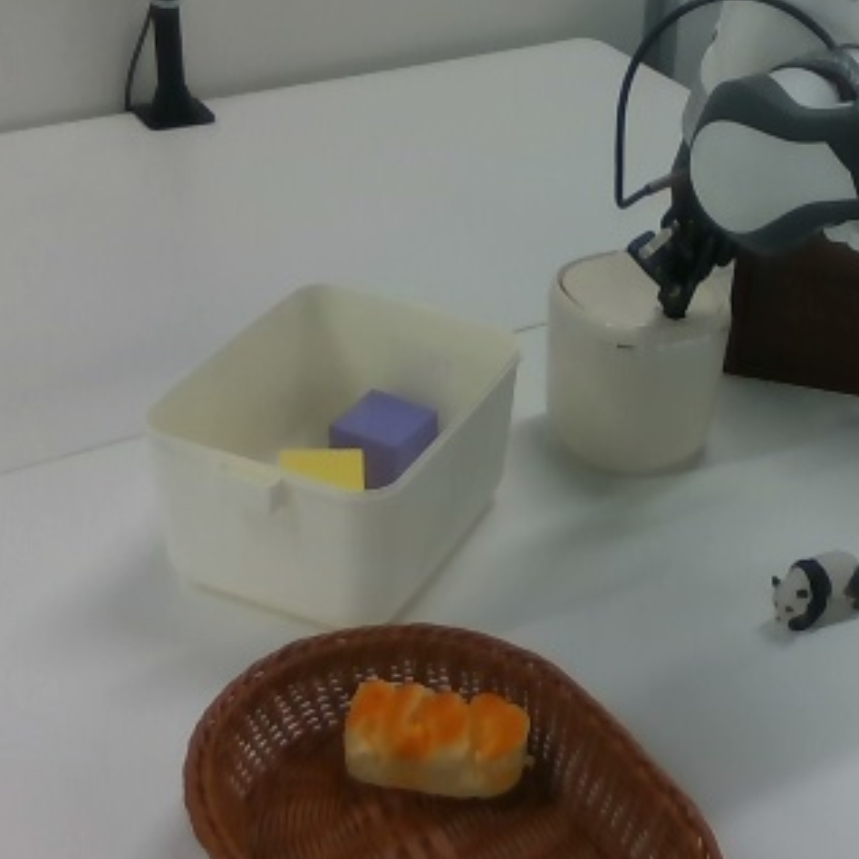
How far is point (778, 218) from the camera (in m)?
0.925
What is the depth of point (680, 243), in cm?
115.5
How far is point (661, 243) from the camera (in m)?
1.155
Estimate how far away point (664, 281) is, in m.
1.185
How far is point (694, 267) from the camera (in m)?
1.189
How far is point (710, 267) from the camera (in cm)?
121.9
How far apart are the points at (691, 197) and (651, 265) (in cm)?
5.9
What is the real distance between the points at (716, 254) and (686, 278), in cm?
2.8
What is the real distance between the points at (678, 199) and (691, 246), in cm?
4.4
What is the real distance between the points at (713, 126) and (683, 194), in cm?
19.6
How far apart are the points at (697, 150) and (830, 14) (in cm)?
11.8
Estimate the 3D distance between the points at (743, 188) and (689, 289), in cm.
30.4
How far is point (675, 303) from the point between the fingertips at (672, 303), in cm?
1.7
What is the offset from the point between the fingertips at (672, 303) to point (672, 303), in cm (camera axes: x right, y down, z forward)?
-0.1, 0.2, -2.0
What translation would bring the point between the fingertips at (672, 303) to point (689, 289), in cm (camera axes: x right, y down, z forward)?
1.1, -0.7, -3.2
